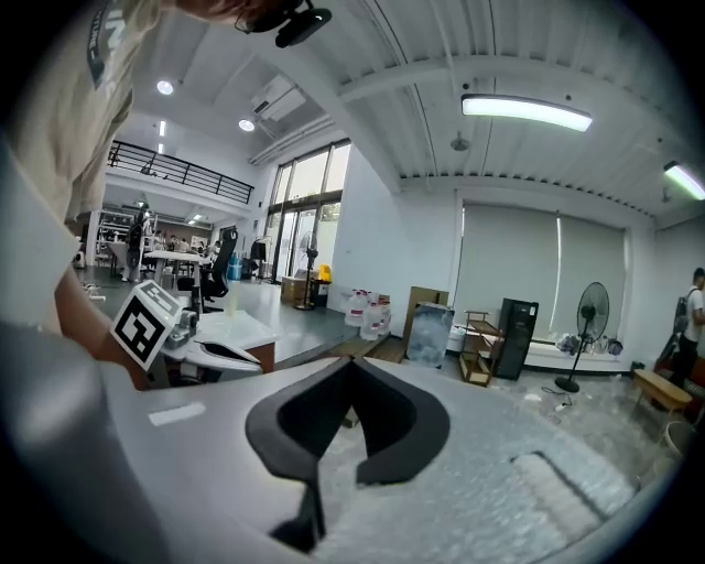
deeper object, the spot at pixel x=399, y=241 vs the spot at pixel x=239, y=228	The spot at pixel x=239, y=228.
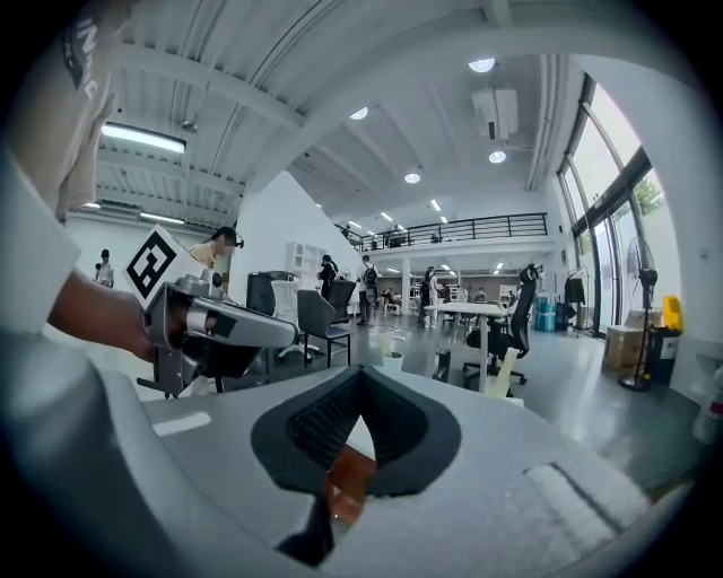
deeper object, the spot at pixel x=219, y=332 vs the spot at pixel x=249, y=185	The spot at pixel x=249, y=185.
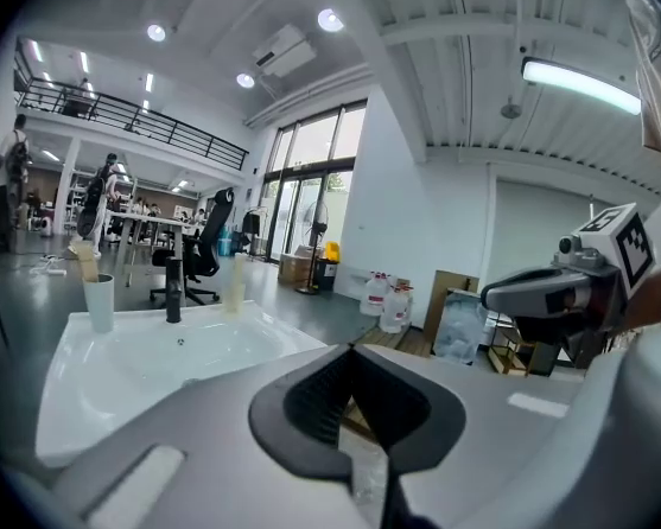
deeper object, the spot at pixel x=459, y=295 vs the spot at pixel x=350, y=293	The spot at pixel x=350, y=293.
